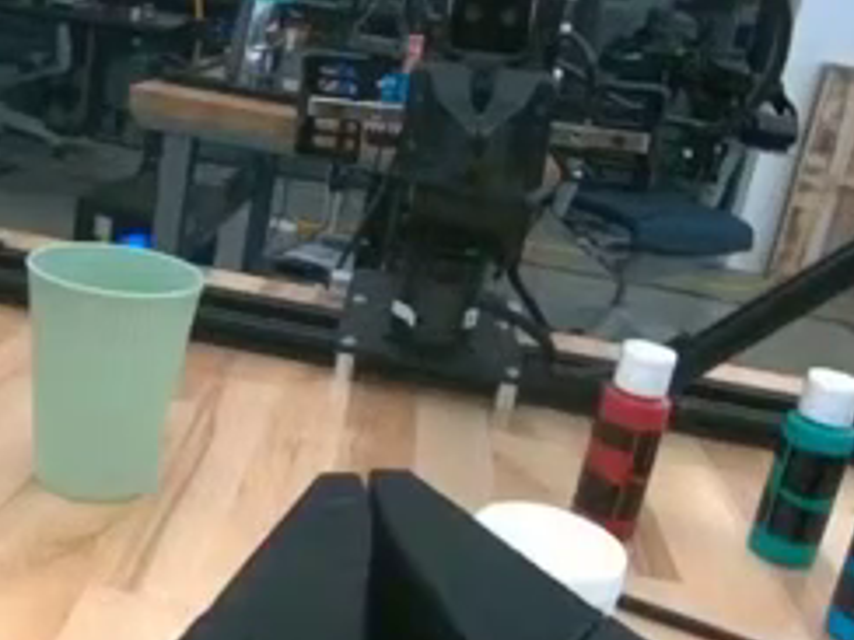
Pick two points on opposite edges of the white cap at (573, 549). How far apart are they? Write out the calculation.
True span: about 2.5 cm
Edges: (509, 504), (623, 585)
Apparent span = sqrt((623 - 509)^2 + (585 - 504)^2) = 140 px
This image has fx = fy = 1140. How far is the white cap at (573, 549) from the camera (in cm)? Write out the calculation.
Depth = focal length * true span / apparent span = 1140 * 2.5 / 140 = 20.4 cm
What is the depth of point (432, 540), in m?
0.087
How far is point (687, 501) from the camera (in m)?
0.637
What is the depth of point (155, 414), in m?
0.529
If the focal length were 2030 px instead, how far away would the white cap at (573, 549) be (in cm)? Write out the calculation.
Depth = focal length * true span / apparent span = 2030 * 2.5 / 140 = 36.2 cm
